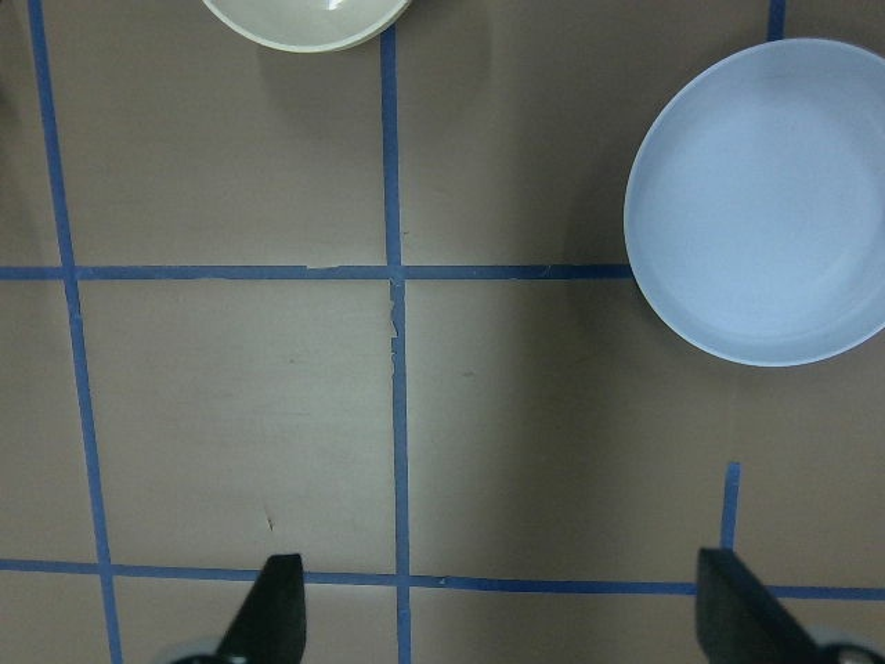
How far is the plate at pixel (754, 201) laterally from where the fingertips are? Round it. 19 centimeters to the right.
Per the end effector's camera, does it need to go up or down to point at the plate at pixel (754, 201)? Up.
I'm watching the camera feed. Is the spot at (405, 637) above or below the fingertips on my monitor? Below.
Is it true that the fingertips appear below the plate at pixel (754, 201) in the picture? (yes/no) Yes.
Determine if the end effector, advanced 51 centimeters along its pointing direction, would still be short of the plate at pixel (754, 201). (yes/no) No.
